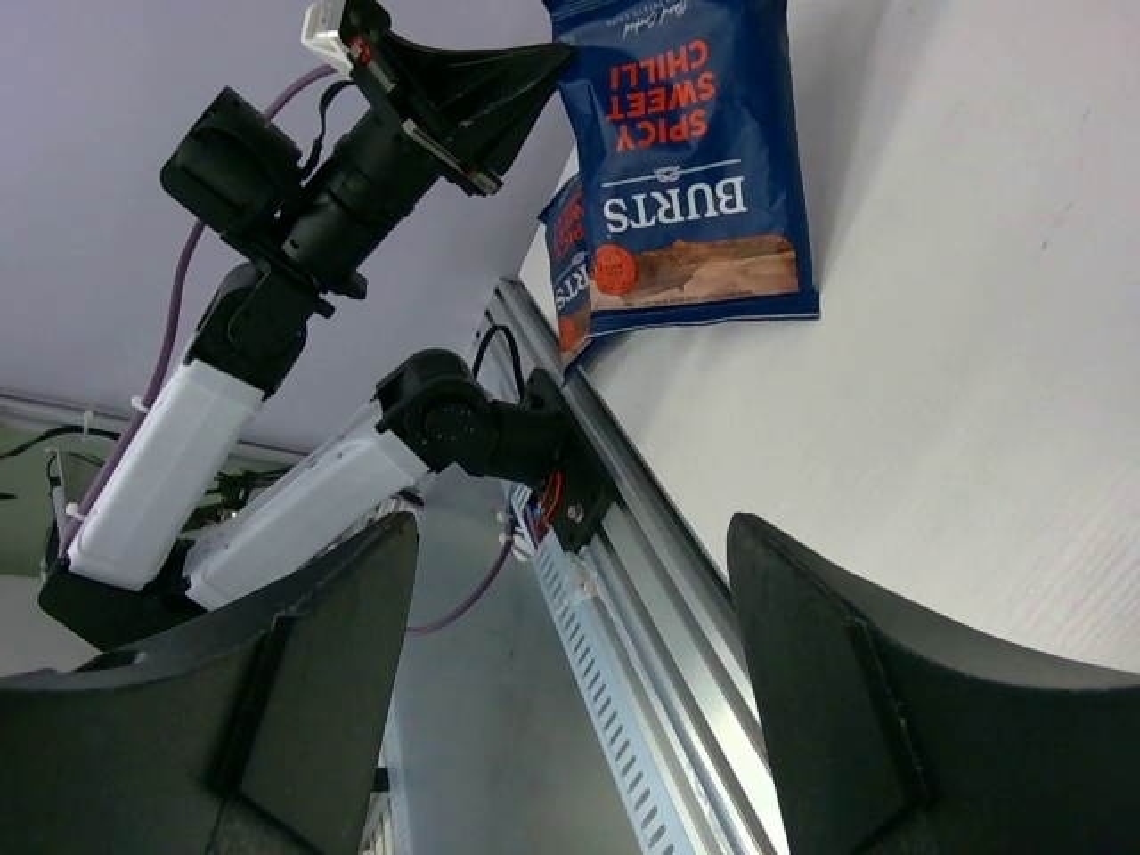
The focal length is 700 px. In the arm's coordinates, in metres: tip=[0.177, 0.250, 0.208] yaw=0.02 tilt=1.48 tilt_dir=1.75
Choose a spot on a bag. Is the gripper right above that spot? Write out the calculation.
Bag: pixel (674, 88)
Spot straight below the gripper: (1060, 636)
Offset right in the picture ≈ -0.048 m
Offset up in the picture ≈ 0.284 m
Picture right, in the arm's axes = (cos(yaw), sin(yaw)) = (cos(0.02), sin(0.02)) = (1.000, 0.020)
Picture up, in the arm's axes = (-sin(yaw), cos(yaw)) = (-0.020, 1.000)
Move = offset right × picture right + offset up × picture up = -0.048 × (1.000, 0.020) + 0.284 × (-0.020, 1.000) = (-0.054, 0.283) m
Goal = tip + move = (0.177, 0.250) + (-0.054, 0.283) = (0.123, 0.533) m
Distance to move = √((-0.054)² + 0.283²) = 0.288 m
Lined up (within 0.02 m)? 0.288 ≥ 0.02, so no
